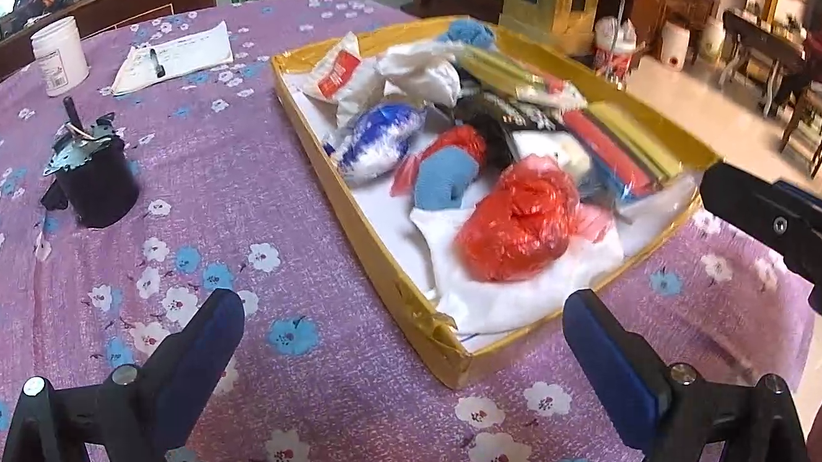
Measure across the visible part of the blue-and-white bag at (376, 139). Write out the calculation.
Real size: about 3.8 cm
Endpoints: (355, 125), (404, 158)
Size in the image = sqrt((404 - 355)^2 + (158 - 125)^2) = 59 px
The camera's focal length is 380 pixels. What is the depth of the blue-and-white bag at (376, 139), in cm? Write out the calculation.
Depth = focal length * real size / size in the image = 380 * 3.8 / 59 = 24.5 cm
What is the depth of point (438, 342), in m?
0.129
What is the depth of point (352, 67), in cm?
28.2
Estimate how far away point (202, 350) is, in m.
0.077
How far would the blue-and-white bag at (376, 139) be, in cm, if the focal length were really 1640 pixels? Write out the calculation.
Depth = focal length * real size / size in the image = 1640 * 3.8 / 59 = 105.6 cm
